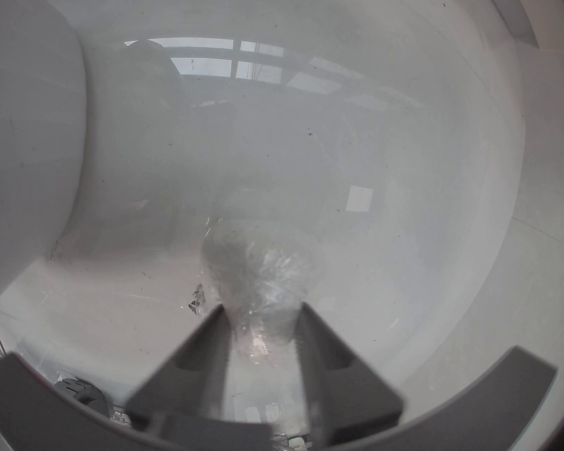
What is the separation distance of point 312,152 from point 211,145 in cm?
6.1

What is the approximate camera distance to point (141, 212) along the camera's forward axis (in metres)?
0.088

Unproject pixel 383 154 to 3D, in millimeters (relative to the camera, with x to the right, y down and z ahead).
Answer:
(78, -52, 124)

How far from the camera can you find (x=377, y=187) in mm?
131

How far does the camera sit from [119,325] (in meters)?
0.107

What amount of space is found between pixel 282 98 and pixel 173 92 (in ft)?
0.205

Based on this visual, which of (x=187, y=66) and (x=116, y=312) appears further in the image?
(x=116, y=312)

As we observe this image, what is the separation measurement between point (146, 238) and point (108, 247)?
1.16 inches

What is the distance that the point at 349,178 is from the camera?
12.1 cm

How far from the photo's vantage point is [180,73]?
7.0 cm

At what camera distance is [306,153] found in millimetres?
107

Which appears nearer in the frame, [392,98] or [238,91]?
[238,91]

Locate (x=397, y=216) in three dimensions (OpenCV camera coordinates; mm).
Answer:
(102, -6, 149)

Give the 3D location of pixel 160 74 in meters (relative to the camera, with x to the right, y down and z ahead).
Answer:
(-0.065, -0.083, 0.067)

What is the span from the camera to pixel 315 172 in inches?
4.45

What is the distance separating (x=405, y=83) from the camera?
112 millimetres

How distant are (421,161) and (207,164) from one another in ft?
0.579

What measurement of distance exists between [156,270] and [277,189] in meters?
0.094

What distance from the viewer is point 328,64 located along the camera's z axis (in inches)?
3.65

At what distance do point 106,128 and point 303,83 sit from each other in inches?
4.82
